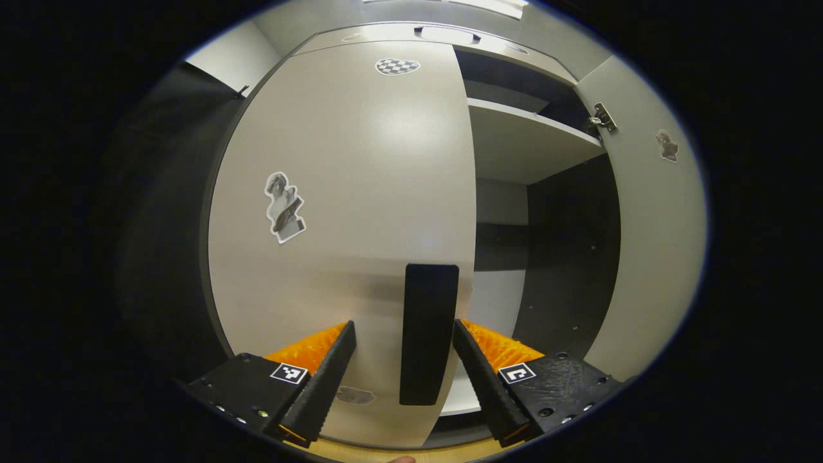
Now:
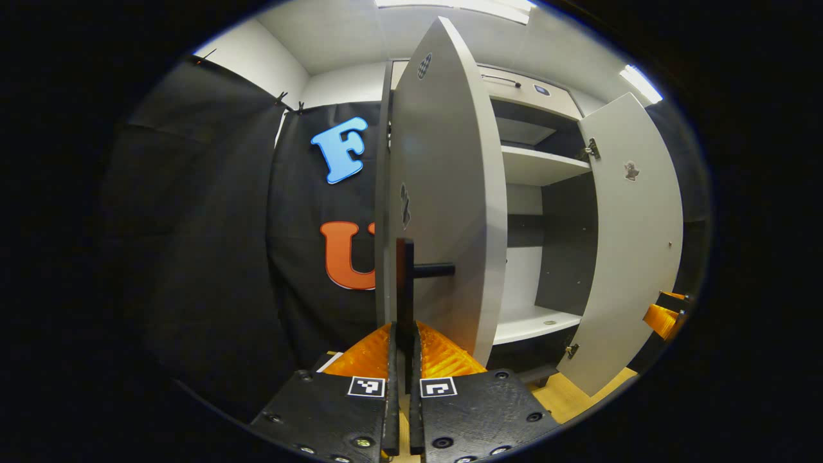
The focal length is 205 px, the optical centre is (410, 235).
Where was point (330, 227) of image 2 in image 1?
hidden
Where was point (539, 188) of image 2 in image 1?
[525, 187]
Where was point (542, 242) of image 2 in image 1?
[525, 264]
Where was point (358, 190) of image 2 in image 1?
hidden
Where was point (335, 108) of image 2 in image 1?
hidden
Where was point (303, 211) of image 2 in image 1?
hidden
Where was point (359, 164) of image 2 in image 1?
hidden
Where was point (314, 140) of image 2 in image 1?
hidden
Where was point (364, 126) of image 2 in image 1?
hidden
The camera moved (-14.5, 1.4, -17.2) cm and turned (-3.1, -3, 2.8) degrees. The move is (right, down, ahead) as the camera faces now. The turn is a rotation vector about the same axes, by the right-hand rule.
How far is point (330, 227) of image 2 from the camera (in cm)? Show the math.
In image 1: hidden, so can't triangulate
Estimated depth ≈ 75.0 cm
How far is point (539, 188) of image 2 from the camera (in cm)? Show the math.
In image 1: (525, 187)
Lens distortion: too large to triangulate
Estimated depth ≈ 59.0 cm
